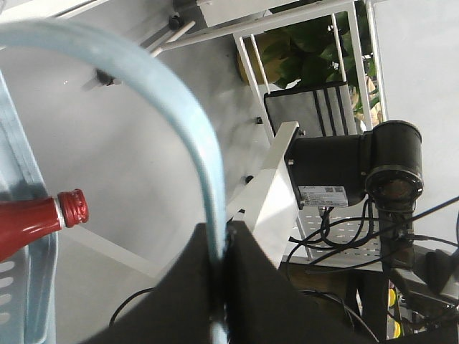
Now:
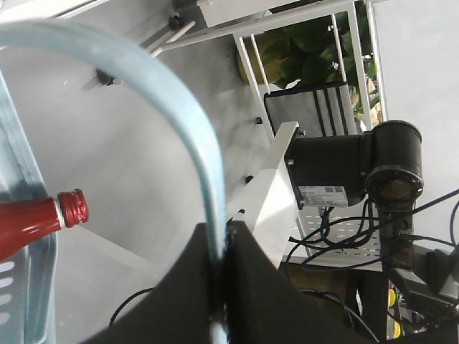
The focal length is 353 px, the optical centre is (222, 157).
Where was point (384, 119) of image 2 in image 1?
[384, 119]
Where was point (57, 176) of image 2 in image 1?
[57, 176]
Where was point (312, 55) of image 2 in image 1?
[312, 55]
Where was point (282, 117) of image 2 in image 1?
[283, 117]
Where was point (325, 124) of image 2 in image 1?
[325, 124]
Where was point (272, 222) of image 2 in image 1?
[271, 222]
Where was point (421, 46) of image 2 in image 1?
[421, 46]
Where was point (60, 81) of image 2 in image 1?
[60, 81]
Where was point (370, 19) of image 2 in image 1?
[370, 19]
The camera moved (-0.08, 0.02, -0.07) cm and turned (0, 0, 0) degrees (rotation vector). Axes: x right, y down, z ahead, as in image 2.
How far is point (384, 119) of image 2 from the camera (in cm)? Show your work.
In image 1: (384, 119)
Lens distortion: small
Corrected for the turn = (384, 119) rotated by (0, 0, 0) degrees = (384, 119)
Shift in x = 384 - 384 = 0 px, too small to triangulate
Depth by eye ≈ 123.7 cm
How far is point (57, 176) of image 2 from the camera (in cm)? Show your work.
In image 1: (57, 176)
Lens distortion: small
Corrected for the turn = (57, 176) rotated by (0, 0, 0) degrees = (57, 176)
Shift in x = 57 - 57 = 0 px, too small to triangulate
Depth by eye ≈ 104.3 cm
